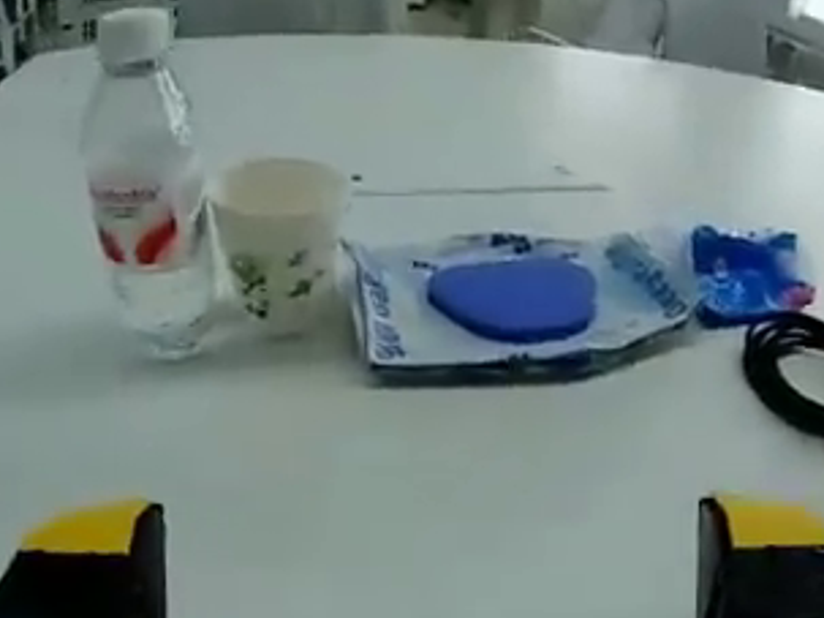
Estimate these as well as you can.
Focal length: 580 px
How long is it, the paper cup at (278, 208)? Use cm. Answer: 9.4
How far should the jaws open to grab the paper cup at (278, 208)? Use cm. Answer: 5.9
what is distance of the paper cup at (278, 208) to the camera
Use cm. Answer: 28.7
